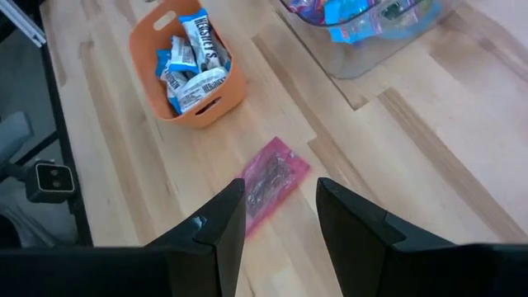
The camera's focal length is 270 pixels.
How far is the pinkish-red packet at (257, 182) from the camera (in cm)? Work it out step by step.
Actual size ≈ 5.5 cm
Edge pixels: (243, 169), (280, 203)
Size in the image = sqrt((280 - 243)^2 + (203 - 169)^2) = 50 px
Distance from the camera = focal length * actual size / size in the image = 270 * 5.5 / 50 = 29.7 cm
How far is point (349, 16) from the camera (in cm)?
25.4
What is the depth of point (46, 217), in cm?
37.9
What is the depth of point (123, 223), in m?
0.339
